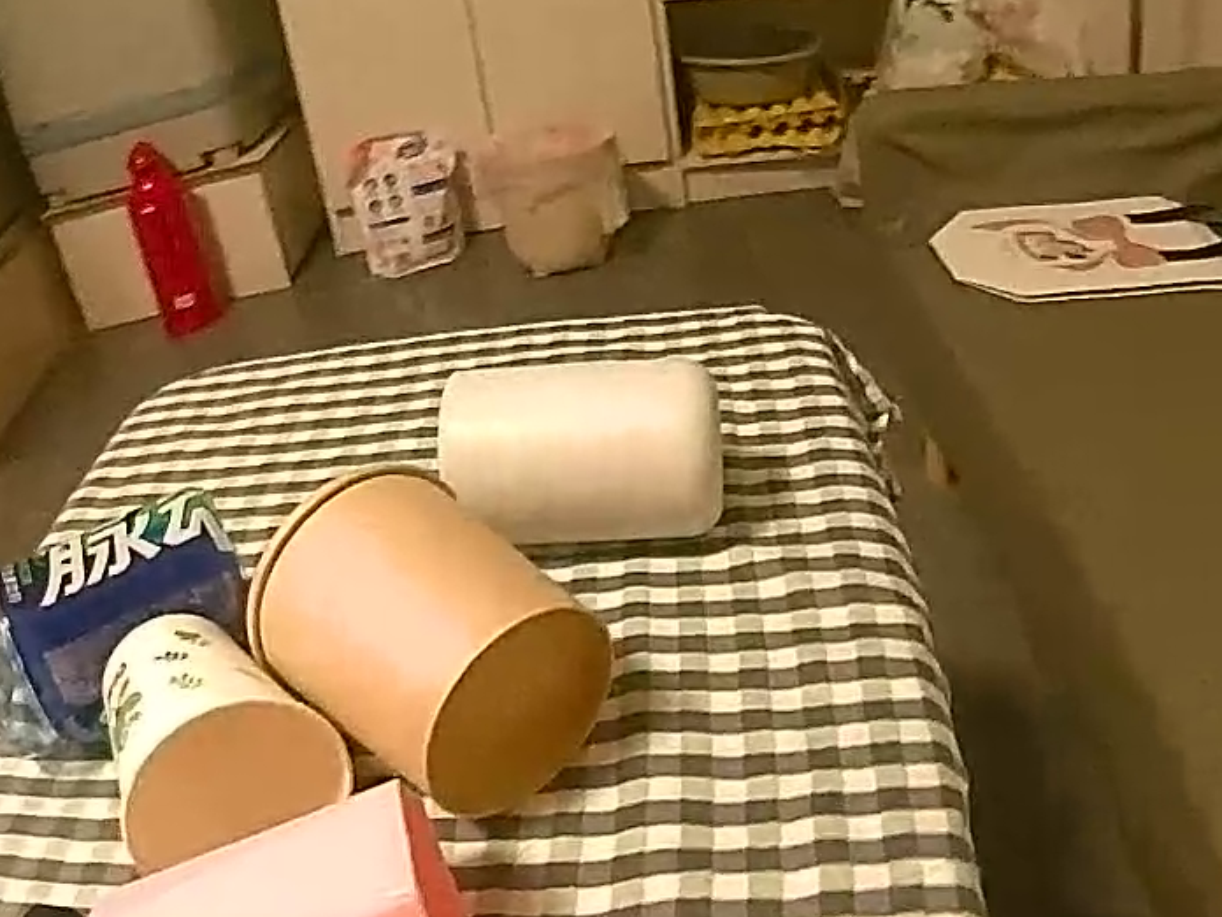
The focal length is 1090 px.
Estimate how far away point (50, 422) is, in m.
1.763
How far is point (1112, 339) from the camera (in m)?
0.881
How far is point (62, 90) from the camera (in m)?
1.729
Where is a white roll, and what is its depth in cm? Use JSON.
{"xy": [564, 454], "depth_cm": 39.4}
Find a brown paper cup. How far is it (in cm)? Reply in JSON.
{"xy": [408, 620], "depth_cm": 30.2}
